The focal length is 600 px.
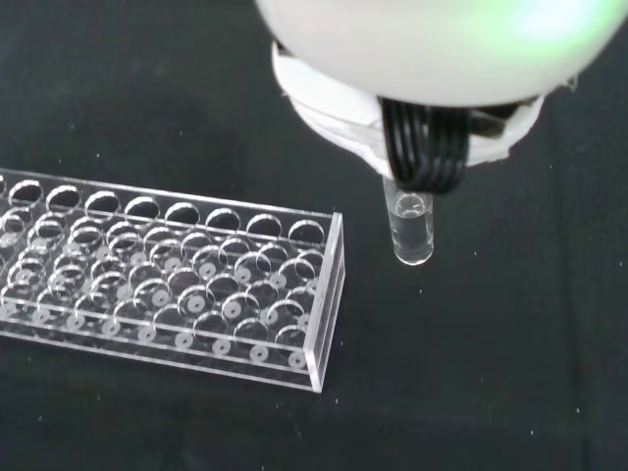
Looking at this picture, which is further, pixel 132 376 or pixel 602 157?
pixel 602 157

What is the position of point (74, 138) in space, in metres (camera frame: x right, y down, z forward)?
(-0.184, -0.074, 0.459)

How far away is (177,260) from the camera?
15.68 inches

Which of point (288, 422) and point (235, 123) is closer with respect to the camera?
point (288, 422)

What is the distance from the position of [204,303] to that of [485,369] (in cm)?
17.6

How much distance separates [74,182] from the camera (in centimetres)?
42.9

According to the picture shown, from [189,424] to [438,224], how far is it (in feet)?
0.665

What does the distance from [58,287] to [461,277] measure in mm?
261

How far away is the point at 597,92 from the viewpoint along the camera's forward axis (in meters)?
0.459

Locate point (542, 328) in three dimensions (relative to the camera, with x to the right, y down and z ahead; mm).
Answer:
(137, 56, 366)

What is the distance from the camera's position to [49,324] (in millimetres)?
380

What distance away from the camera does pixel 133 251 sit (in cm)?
40.3

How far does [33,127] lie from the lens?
0.467 m

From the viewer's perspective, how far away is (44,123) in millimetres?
468

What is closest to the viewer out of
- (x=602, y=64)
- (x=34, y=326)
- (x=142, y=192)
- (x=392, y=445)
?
(x=392, y=445)

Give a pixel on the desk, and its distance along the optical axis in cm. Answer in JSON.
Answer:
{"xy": [510, 373], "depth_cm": 35.3}

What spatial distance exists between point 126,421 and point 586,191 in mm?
332

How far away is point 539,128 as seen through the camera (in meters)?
0.445
